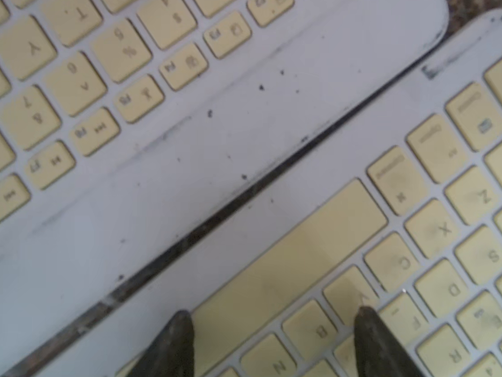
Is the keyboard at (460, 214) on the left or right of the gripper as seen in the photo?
right

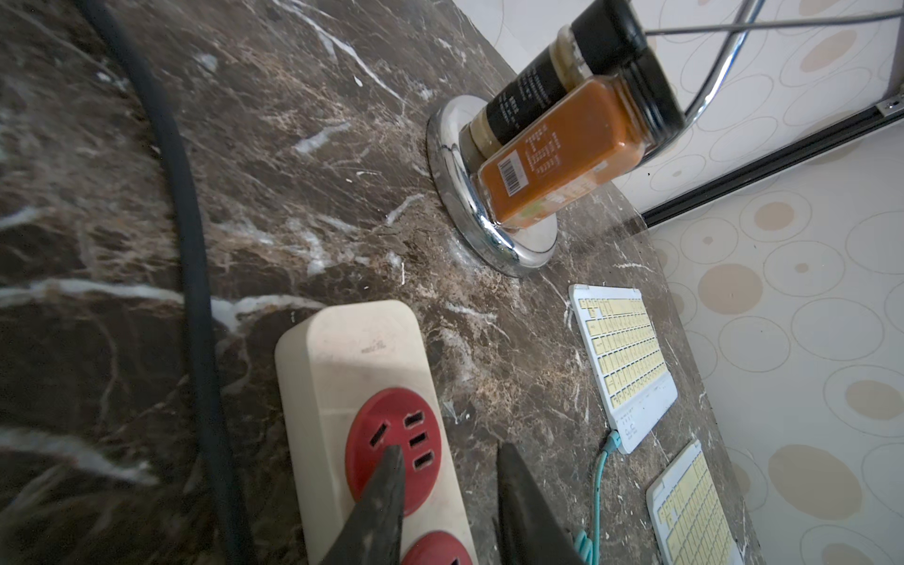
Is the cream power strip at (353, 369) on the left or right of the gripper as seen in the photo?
left

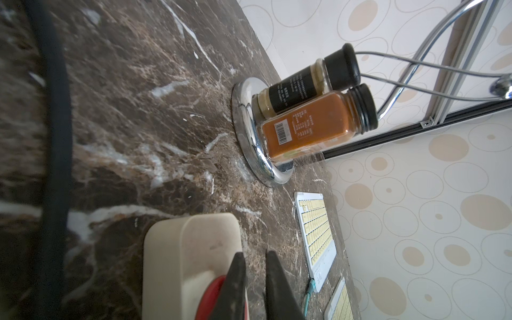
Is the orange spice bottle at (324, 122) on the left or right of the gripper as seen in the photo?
right

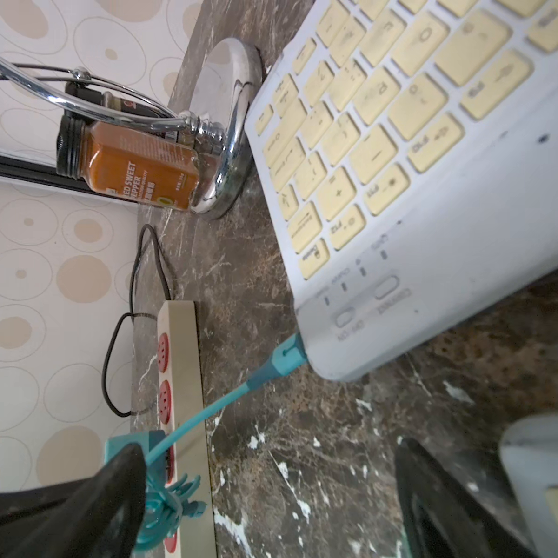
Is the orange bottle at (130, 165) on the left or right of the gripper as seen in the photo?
left

